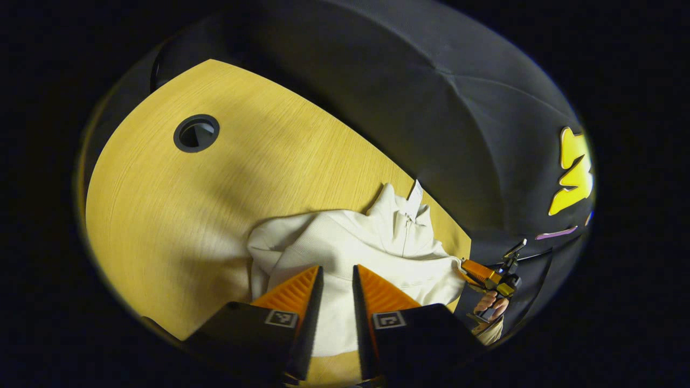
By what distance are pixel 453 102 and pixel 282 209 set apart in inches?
10.90

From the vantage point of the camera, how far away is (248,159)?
160 mm

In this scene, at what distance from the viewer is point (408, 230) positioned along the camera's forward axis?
282 millimetres

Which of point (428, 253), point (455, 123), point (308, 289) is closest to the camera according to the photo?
point (308, 289)

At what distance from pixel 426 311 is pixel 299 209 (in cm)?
16.2

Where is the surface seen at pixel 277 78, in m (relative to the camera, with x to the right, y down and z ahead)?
(-0.111, -0.230, 0.207)

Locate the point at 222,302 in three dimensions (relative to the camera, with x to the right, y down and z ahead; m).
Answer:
(-0.123, 0.120, 0.110)

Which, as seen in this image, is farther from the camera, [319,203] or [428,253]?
[428,253]

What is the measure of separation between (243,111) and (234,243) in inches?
6.90

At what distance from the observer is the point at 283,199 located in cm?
17.6

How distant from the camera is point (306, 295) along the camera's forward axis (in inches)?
3.46

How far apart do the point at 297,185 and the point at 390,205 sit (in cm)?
14.3

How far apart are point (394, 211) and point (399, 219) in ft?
0.06

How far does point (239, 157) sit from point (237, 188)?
0.127 ft

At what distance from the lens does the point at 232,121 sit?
0.15 meters

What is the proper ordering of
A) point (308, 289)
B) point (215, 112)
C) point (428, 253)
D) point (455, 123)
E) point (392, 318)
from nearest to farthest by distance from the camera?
point (392, 318) < point (308, 289) < point (215, 112) < point (455, 123) < point (428, 253)

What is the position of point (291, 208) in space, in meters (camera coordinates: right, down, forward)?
(-0.057, 0.013, 0.180)

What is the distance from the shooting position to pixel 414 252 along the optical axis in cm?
28.3

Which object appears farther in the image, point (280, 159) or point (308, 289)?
point (280, 159)

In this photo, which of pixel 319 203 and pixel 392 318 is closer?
pixel 392 318

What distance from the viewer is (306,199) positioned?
7.56 inches

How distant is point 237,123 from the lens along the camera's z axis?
0.510ft

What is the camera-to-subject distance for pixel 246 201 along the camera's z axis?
0.505ft
